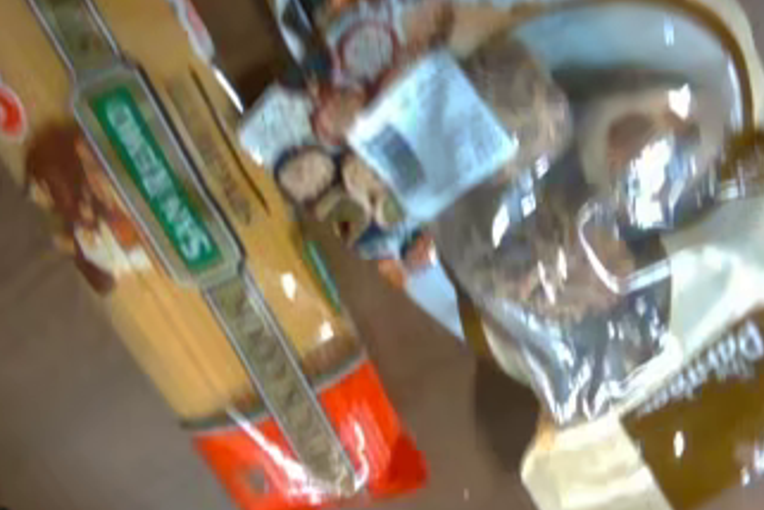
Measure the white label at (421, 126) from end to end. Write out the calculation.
Physical size ≈ 4.0 cm
Edge pixels: (392, 88), (467, 186)
Size in the image = √((467 − 392)² + (186 − 88)²) = 123 px
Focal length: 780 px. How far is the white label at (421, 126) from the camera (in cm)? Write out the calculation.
Depth = focal length × physical size / size in the image = 780 × 4.0 / 123 = 25.4 cm
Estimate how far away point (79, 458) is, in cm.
35.1
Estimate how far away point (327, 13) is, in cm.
24.7
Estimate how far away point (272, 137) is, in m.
0.262
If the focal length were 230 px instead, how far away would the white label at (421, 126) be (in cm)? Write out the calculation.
Depth = focal length × physical size / size in the image = 230 × 4.0 / 123 = 7.5 cm
